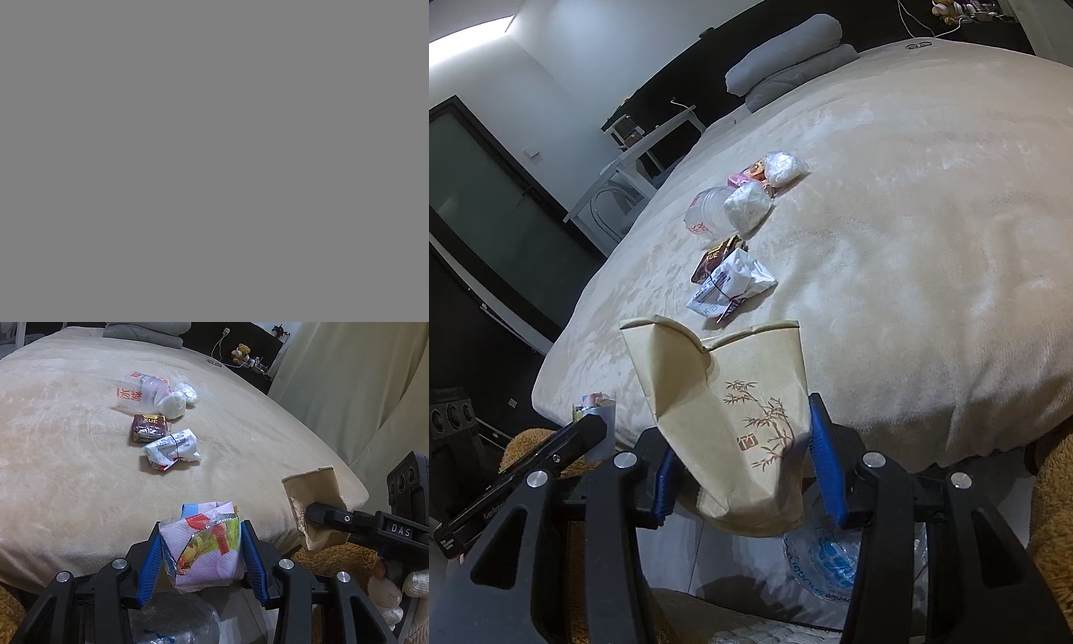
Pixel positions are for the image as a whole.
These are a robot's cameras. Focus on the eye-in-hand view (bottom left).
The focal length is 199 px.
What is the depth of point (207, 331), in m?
1.642
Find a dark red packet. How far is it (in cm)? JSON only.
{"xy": [149, 428], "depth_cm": 27.2}
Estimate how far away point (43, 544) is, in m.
0.135
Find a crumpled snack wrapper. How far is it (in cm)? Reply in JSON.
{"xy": [203, 553], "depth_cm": 10.3}
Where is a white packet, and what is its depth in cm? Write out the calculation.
Location: (171, 450)
Edge pixels: (147, 458), (197, 444)
Span in pixels = √((197 − 147)² + (458 − 444)²) = 52 px
Physical span ≈ 7.1 cm
Distance from the camera = focal length × physical span / span in pixels = 199 × 7.1 / 52 = 27.2 cm
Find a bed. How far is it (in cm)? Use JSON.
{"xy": [43, 457], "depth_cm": 18.4}
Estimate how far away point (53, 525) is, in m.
0.147
